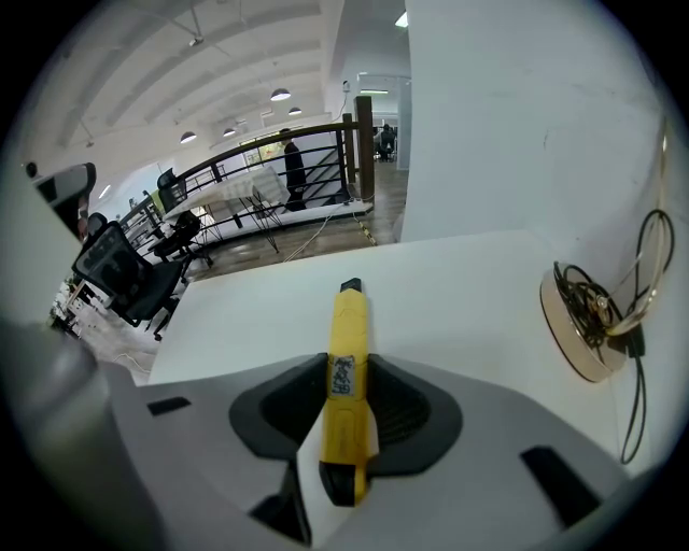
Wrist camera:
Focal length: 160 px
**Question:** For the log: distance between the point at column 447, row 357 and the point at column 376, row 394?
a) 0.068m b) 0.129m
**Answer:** a

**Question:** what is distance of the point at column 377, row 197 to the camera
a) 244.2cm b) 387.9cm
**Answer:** a

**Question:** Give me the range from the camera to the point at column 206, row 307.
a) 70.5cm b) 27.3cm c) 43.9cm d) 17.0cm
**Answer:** d

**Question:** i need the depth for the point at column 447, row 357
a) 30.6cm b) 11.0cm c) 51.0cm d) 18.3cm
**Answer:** b

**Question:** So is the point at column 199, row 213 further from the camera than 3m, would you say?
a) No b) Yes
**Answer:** a

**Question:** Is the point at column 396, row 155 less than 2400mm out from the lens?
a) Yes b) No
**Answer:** b

